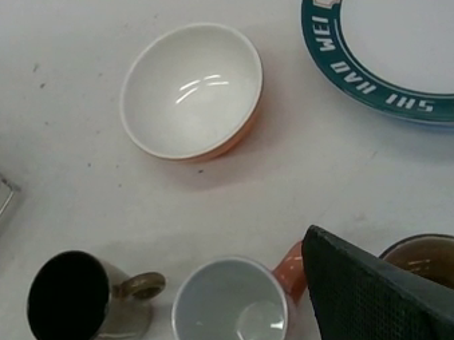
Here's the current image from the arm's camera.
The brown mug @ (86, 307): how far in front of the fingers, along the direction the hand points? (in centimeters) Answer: About 9.1 centimeters.
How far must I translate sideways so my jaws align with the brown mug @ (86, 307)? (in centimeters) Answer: Left: 4.7 centimeters.
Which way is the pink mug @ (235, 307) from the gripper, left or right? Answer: Right.
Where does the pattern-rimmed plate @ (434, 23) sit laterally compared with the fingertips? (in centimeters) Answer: Right: 19.8 centimeters.
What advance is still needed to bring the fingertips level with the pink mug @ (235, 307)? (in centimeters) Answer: About 6.5 centimeters.
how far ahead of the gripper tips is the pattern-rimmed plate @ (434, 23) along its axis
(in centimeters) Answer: About 22.3 centimeters.
